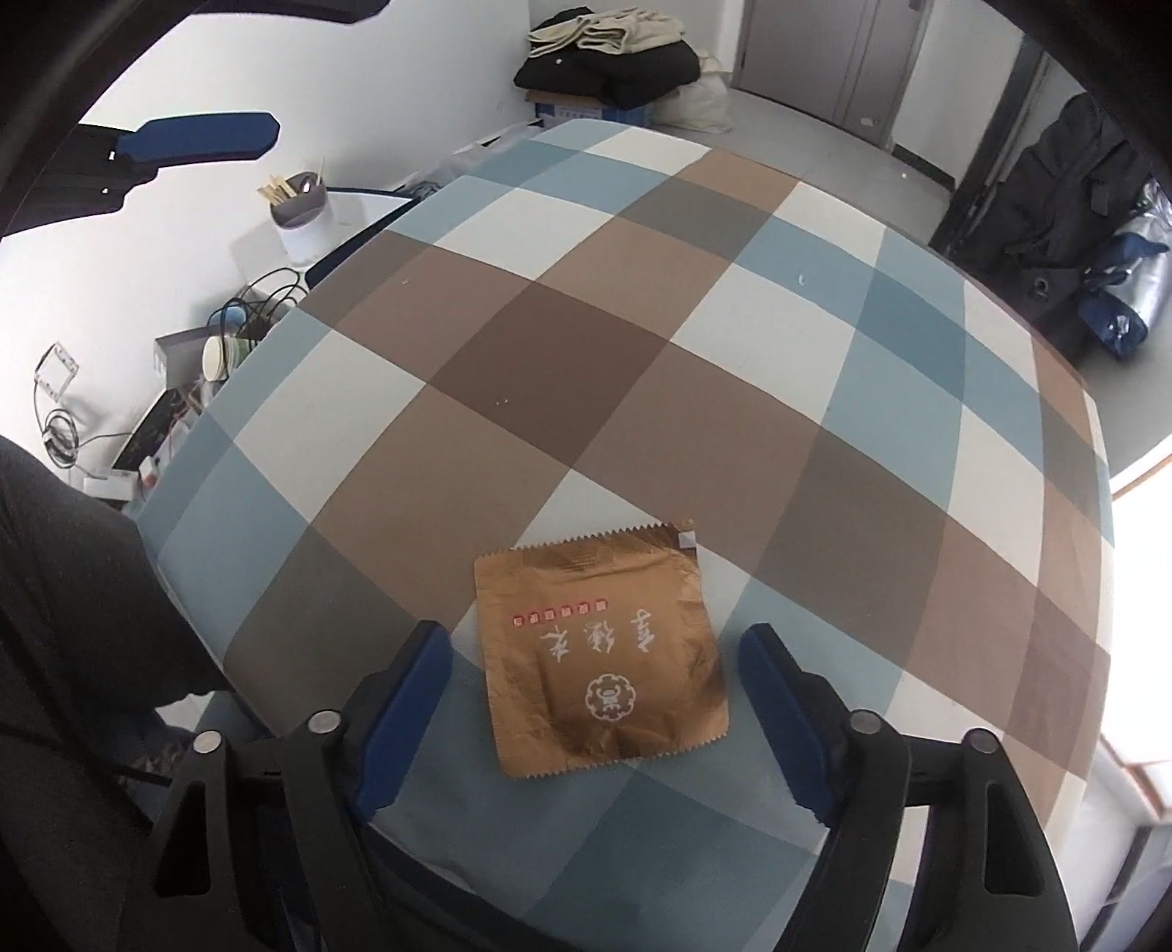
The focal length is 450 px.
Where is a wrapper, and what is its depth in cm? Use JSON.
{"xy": [603, 656], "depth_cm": 11.3}
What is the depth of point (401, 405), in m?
0.145
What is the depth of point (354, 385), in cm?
14.8
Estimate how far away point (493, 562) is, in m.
0.125
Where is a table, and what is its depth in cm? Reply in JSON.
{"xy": [660, 352], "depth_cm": 15.5}
